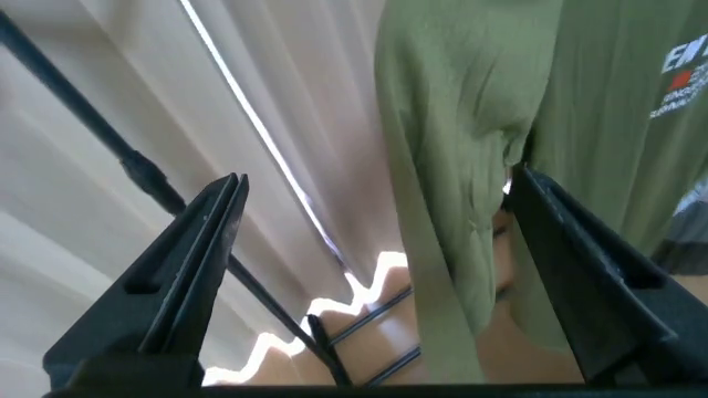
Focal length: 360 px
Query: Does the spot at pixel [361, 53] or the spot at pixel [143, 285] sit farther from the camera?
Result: the spot at pixel [361, 53]
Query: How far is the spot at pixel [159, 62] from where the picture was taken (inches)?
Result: 21in
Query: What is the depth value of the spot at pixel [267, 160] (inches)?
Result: 27in
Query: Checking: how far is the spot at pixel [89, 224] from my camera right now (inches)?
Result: 24in
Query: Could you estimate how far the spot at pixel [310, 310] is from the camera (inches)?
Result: 46in
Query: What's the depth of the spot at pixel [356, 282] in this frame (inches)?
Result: 42in
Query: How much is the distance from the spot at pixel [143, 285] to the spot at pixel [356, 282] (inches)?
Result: 39in
